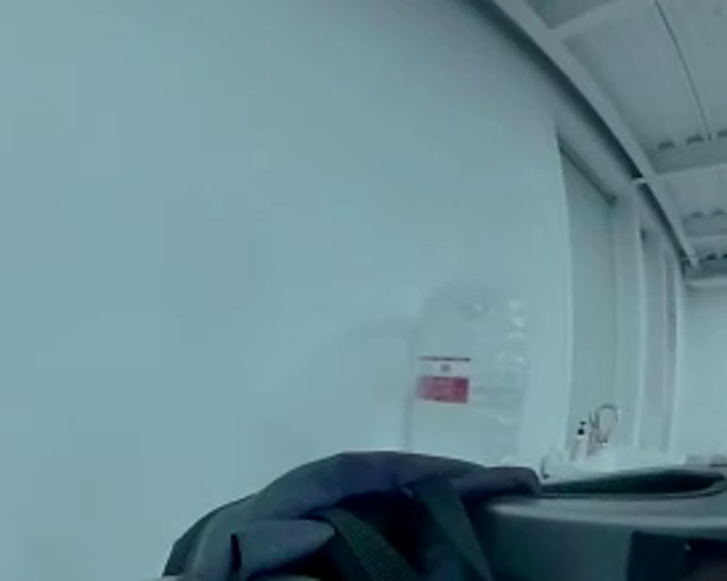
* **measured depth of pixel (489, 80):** 67.2 in
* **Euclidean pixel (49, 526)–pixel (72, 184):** 24.9 in
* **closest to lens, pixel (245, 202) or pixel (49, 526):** pixel (49, 526)
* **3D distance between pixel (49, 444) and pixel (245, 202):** 24.4 in
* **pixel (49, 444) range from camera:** 19.2 in
